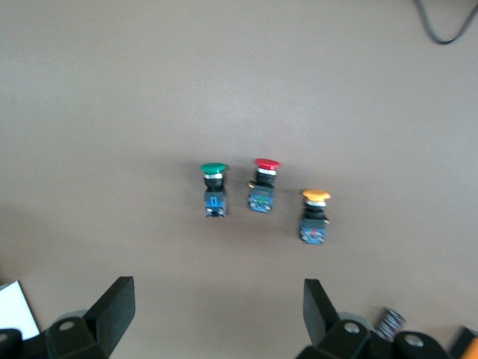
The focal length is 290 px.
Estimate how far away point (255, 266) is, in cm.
48.4
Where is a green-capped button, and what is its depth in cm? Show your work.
Position in the image: (210, 168)
Endpoints: (201, 169), (224, 169)
Size in pixels = 224 - 201 = 23 px
Physical size ≈ 3.4 cm
Depth = focal length · physical size / size in pixels = 290 · 3.4 / 23 = 42.9 cm
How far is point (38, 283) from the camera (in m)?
0.505
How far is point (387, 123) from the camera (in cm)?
44.0
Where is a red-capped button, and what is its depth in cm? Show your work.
Position in the image: (264, 164)
Endpoints: (255, 162), (279, 166)
Size in pixels = √((279 - 255)² + (166 - 162)²) = 24 px
Physical size ≈ 3.7 cm
Depth = focal length · physical size / size in pixels = 290 · 3.7 / 24 = 44.7 cm
